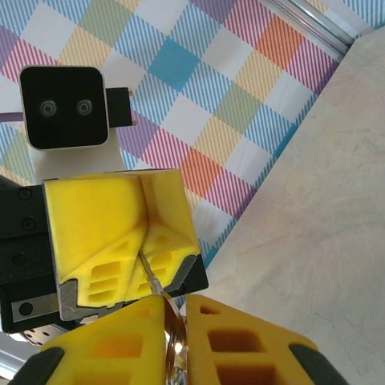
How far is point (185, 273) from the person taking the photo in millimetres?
124

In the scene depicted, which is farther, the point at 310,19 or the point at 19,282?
the point at 310,19

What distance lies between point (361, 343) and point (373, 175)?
0.21 m

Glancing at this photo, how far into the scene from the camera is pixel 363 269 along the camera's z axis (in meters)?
0.34

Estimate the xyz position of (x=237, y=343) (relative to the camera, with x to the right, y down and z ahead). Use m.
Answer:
(0.010, 0.035, 0.073)

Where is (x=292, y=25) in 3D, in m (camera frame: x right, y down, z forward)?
(0.227, -0.381, 0.732)

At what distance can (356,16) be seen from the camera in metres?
0.66

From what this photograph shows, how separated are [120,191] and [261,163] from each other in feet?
2.32

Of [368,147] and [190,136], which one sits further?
[190,136]

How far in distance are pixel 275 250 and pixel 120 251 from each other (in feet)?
1.48

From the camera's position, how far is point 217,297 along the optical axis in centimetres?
58.8

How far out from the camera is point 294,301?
40.5cm

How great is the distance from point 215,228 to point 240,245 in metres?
0.15

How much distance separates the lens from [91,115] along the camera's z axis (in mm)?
165

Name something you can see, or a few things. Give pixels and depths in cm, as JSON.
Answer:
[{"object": "key", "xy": [151, 275], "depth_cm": 10.3}]

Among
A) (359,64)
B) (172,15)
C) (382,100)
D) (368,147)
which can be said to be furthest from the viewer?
(172,15)

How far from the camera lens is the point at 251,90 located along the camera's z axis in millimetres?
739

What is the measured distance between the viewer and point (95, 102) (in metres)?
0.17
